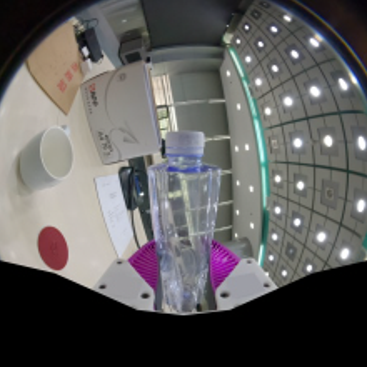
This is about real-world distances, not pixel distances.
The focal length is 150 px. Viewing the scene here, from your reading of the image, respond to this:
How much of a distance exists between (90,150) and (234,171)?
5418 millimetres

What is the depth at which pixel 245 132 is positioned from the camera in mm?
3734

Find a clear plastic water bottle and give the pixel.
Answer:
(187,214)

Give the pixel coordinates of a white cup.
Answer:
[57, 150]

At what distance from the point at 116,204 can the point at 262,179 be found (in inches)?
145.62

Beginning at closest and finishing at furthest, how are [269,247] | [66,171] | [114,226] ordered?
[66,171] → [114,226] → [269,247]

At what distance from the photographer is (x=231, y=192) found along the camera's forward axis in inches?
232.25

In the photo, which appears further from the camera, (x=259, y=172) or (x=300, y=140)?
(x=259, y=172)

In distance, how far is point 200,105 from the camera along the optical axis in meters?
4.68

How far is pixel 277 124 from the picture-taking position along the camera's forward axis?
2.25m

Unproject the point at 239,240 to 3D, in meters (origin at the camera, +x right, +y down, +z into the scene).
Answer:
(2.005, 2.071, 4.684)

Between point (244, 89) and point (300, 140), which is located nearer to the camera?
point (300, 140)

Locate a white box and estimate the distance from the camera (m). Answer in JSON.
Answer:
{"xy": [117, 114], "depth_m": 0.374}

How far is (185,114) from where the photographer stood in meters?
4.75

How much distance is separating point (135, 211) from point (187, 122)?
4.73 metres

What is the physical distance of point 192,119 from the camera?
483.8cm

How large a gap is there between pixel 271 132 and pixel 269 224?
227.4 centimetres

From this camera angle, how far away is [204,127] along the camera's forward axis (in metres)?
4.97

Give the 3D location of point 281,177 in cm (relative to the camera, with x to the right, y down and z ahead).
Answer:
(203.6, -12.0, 254.6)

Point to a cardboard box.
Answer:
(64, 67)

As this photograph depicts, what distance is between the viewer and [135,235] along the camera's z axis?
66.5 cm
